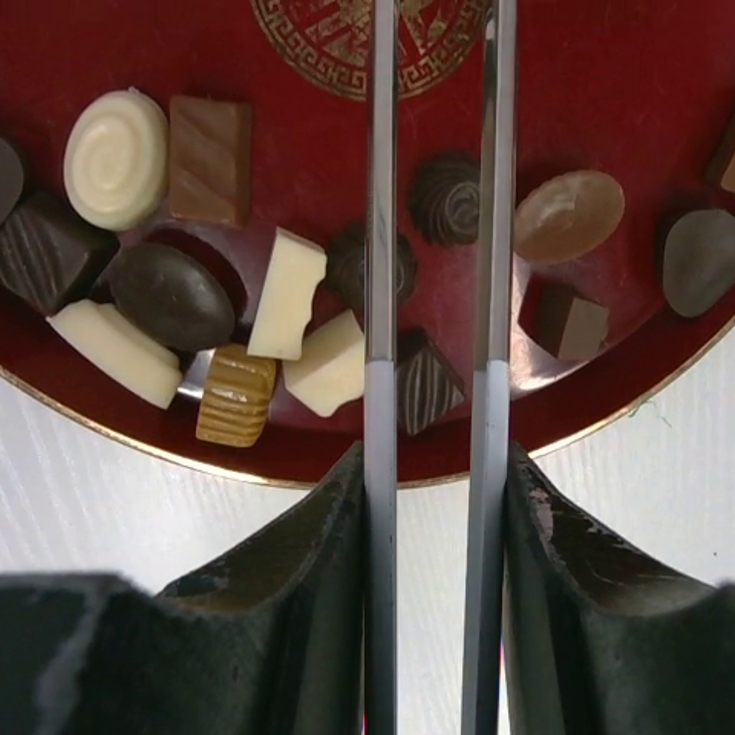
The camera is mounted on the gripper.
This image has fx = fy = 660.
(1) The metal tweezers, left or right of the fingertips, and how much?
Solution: 0.010 m to the right.
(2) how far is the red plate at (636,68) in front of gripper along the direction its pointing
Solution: About 0.123 m.
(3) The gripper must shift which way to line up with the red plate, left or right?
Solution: Right.
